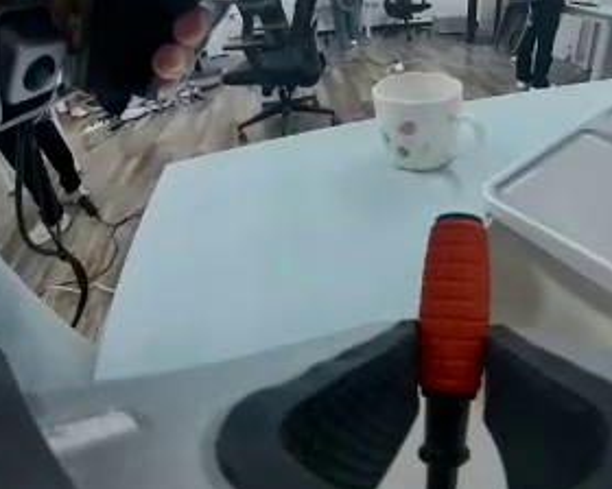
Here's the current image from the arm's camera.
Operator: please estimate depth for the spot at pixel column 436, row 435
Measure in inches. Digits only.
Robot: 4.3
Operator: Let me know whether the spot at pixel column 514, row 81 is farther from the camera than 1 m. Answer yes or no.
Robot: Yes.
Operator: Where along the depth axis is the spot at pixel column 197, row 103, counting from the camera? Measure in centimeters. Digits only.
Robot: 303.9
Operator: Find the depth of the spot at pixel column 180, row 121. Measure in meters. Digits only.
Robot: 2.801
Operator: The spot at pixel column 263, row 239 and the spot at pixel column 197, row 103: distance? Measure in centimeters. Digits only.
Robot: 313.5
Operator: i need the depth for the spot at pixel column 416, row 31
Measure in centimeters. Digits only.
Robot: 415.3
